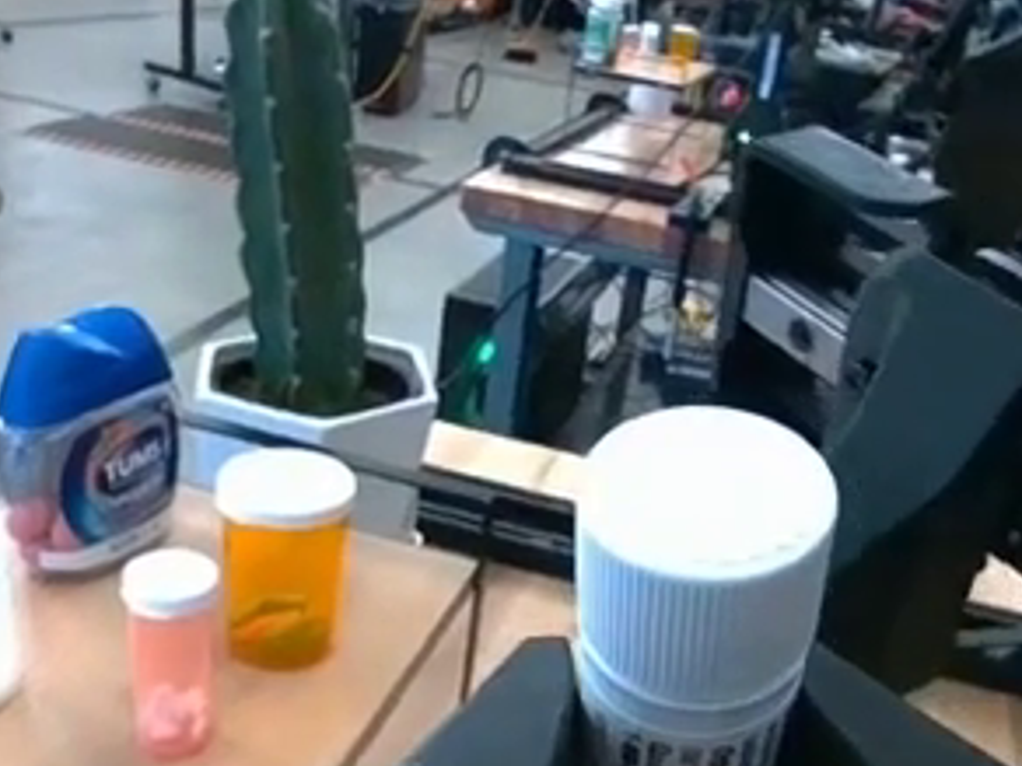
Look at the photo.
Q: To get the blue jar sliding away from the white cap at <705, 561>, which side of it do I hit, right or left, camera view?
A: Right.
Q: If you swept your gaze across the photo from one side edge to the other, which edge, left or right, should you start from to reach the blue jar as late as possible?
A: Right.
Q: With y measured downward from the top of the image, whose center has the higher y number, the white cap at <705, 561> or the blue jar?
A: The white cap.
Q: A curtain is lowered over the photo from its top edge. Which of the white cap at <705, 561> or the blue jar gets covered first?
A: The blue jar.
Q: If a point cloud filter discards everything nearer than a cutoff distance, which of the blue jar or the white cap at <705, 561> could survive while the other is cut?
A: The blue jar.
Q: In a smallest-to-largest lineup, would putting the white cap at <705, 561> before the blue jar be a mistake?
A: No.
